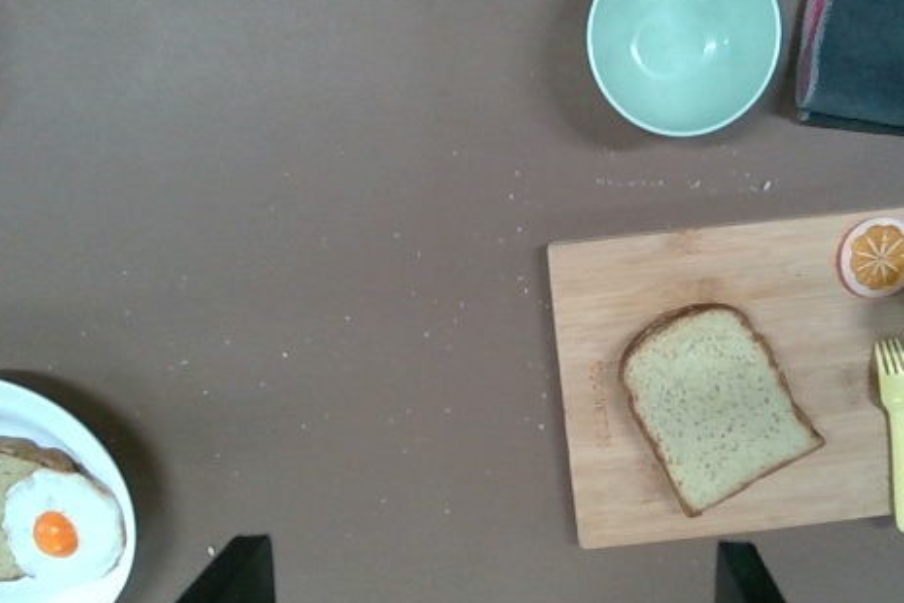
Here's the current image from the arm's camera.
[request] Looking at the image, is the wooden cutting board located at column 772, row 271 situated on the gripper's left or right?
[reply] The wooden cutting board located at column 772, row 271 lies to the gripper's right.
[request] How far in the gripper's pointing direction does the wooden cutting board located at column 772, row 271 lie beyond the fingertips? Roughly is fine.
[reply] Measured along the approach axis, the fingertips are short of the wooden cutting board located at column 772, row 271 by 0.37 metres.
